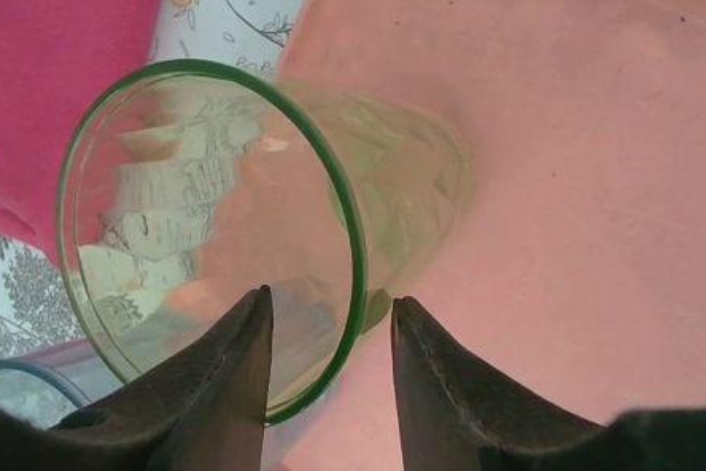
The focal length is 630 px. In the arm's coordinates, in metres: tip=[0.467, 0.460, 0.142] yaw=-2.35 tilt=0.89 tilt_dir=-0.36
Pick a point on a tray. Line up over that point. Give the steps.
Tray: pixel (622, 166)
Spot straight below the gripper: (465, 255)
Error right in the image ≈ 0.058 m
Error up in the image ≈ 0.036 m
Image right, in the arm's axes = (cos(yaw), sin(yaw)) = (cos(-2.35), sin(-2.35)) = (-0.703, -0.711)
Image up, in the arm's axes = (-sin(yaw), cos(yaw)) = (0.711, -0.703)
Move = error right × image right + error up × image up = 0.058 × (-0.703, -0.711) + 0.036 × (0.711, -0.703) = (-0.015, -0.067) m
Goal = tip + move = (0.467, 0.460) + (-0.015, -0.067) = (0.452, 0.393) m
Distance to move = √((-0.015)² + (-0.067)²) = 0.069 m
Lined up already (within 0.02 m)? 0.069 ≥ 0.02, so no
